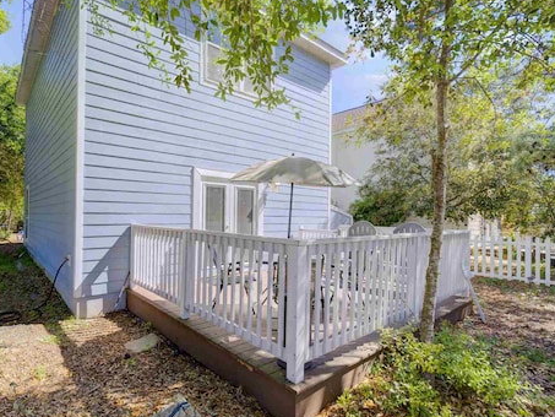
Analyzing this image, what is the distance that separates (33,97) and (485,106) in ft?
36.8

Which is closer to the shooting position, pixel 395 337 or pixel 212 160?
pixel 395 337

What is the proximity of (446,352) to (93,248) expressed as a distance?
15.3 ft

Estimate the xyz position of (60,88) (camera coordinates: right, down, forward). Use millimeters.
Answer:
(-4003, -2188, 5630)

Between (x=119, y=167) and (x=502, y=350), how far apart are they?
225 inches

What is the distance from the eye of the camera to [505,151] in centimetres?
859

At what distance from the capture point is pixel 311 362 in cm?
289

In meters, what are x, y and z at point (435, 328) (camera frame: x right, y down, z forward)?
(1.96, 1.52, 4.33)

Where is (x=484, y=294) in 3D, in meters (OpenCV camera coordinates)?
(4.07, 1.74, 6.94)

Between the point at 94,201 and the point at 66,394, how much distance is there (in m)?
2.72

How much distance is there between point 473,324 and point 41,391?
18.0ft

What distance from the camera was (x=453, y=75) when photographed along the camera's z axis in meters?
3.48

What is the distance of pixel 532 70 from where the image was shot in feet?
11.8

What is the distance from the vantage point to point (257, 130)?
6981 millimetres

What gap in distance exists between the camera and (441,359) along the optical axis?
3115mm

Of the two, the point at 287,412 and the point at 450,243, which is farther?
the point at 450,243

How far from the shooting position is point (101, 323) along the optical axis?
4.48m

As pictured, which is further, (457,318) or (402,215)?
(402,215)

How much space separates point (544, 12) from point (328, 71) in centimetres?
600

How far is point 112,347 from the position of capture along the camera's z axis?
373 cm

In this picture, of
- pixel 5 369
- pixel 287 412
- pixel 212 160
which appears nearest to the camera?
pixel 287 412

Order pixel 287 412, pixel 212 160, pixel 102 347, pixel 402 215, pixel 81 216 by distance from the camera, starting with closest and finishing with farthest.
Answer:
1. pixel 287 412
2. pixel 102 347
3. pixel 81 216
4. pixel 212 160
5. pixel 402 215

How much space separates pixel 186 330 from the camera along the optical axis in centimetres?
361
